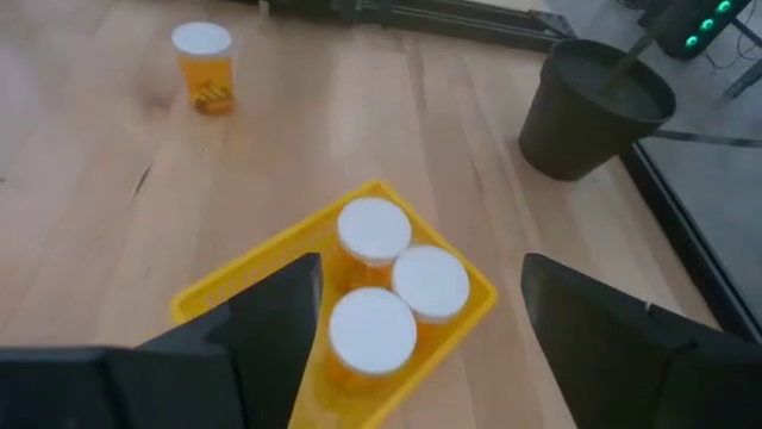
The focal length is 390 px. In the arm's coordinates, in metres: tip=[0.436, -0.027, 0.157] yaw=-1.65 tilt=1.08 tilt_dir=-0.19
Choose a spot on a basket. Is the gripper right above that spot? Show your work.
Basket: pixel (326, 406)
Spot straight below the gripper: (339, 417)
Error right in the picture ≈ -0.008 m
Error up in the picture ≈ 0.005 m
Picture right, in the arm's axes = (cos(yaw), sin(yaw)) = (cos(-1.65), sin(-1.65)) = (-0.079, -0.997)
Picture up, in the arm's axes = (-sin(yaw), cos(yaw)) = (0.997, -0.079)
Move = error right × picture right + error up × picture up = -0.008 × (-0.079, -0.997) + 0.005 × (0.997, -0.079) = (0.006, 0.008) m
Goal = tip + move = (0.436, -0.027) + (0.006, 0.008) = (0.442, -0.019) m
Length of the move = √(0.006² + 0.008²) = 0.010 m
Lined up (within 0.02 m)? 0.010 < 0.02, so yes
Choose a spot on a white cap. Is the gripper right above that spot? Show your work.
White cap: pixel (372, 325)
Spot straight below the gripper: (339, 417)
Error right in the picture ≈ 0.006 m
Error up in the picture ≈ 0.029 m
Picture right, in the arm's axes = (cos(yaw), sin(yaw)) = (cos(-1.65), sin(-1.65)) = (-0.079, -0.997)
Picture up, in the arm's axes = (-sin(yaw), cos(yaw)) = (0.997, -0.079)
Move = error right × picture right + error up × picture up = 0.006 × (-0.079, -0.997) + 0.029 × (0.997, -0.079) = (0.028, -0.008) m
Goal = tip + move = (0.436, -0.027) + (0.028, -0.008) = (0.464, -0.035) m
Length of the move = √(0.028² + (-0.008)²) = 0.029 m
Lined up (within 0.02 m)? 0.029 ≥ 0.02, so no
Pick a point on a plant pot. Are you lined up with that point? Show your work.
Plant pot: pixel (584, 124)
Spot straight below the gripper: (339, 417)
Error right in the picture ≈ 0.187 m
Error up in the picture ≈ 0.220 m
Picture right, in the arm's axes = (cos(yaw), sin(yaw)) = (cos(-1.65), sin(-1.65)) = (-0.079, -0.997)
Picture up, in the arm's axes = (-sin(yaw), cos(yaw)) = (0.997, -0.079)
Move = error right × picture right + error up × picture up = 0.187 × (-0.079, -0.997) + 0.220 × (0.997, -0.079) = (0.205, -0.204) m
Goal = tip + move = (0.436, -0.027) + (0.205, -0.204) = (0.641, -0.231) m
Length of the move = √(0.205² + (-0.204)²) = 0.289 m
Lined up (within 0.02 m)? 0.289 ≥ 0.02, so no
